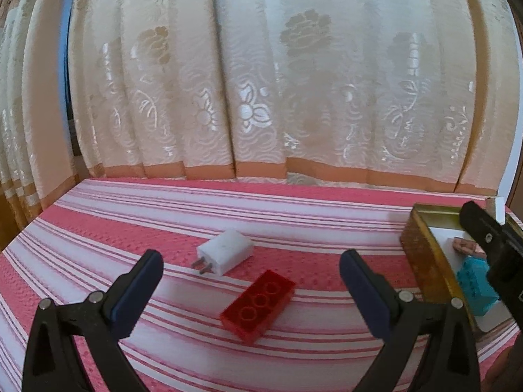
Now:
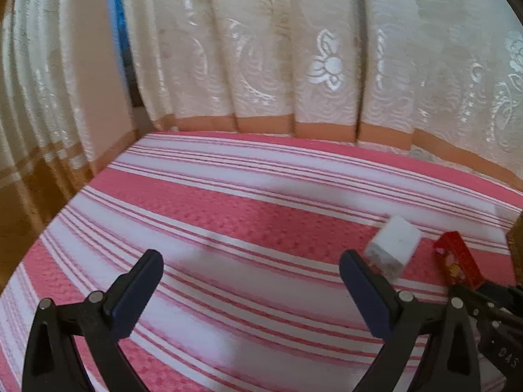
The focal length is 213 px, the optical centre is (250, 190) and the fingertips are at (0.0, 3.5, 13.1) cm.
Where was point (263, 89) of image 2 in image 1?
[159, 142]
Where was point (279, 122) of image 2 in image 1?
[173, 167]
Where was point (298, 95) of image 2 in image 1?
[182, 145]
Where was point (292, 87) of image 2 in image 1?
[179, 139]
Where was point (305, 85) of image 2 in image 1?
[185, 136]
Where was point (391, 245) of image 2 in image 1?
[213, 250]
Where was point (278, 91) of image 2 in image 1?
[170, 143]
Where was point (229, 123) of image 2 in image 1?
[139, 171]
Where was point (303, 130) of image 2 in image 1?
[191, 173]
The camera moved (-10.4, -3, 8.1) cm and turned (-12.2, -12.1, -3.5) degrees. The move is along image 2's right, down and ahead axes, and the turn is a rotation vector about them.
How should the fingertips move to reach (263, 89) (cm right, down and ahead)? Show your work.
Match in image 1: (159, 142)
Lens distortion: too large to triangulate
Estimated depth: about 28.4 cm
Right of the camera: about 1.9 cm
Down from the camera: about -14.7 cm
From the fingertips = (right, down, depth) - fingertips = (1.9, -14.7, 28.4) - (0.0, 3.5, 13.1) = (1.9, -18.2, 15.3) cm
Between the fingers? no
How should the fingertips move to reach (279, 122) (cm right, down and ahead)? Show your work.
Match in image 1: (173, 167)
Lens distortion: too large to triangulate
Estimated depth: about 31.1 cm
Right of the camera: about 4.4 cm
Down from the camera: about -10.5 cm
From the fingertips = (right, down, depth) - fingertips = (4.4, -10.5, 31.1) - (0.0, 3.5, 13.1) = (4.4, -14.0, 18.0) cm
Between the fingers? no
